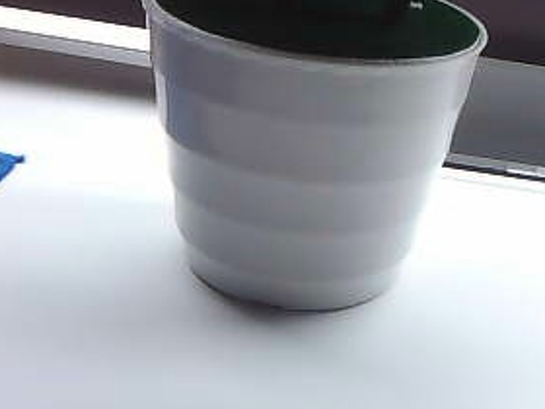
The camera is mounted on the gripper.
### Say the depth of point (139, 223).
0.489 metres.

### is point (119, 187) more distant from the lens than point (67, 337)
Yes.

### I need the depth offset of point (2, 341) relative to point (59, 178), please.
-0.142 metres.

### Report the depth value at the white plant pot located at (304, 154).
0.370 metres.

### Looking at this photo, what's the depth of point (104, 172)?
0.541 metres.

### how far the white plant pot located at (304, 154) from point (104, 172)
0.204 metres.

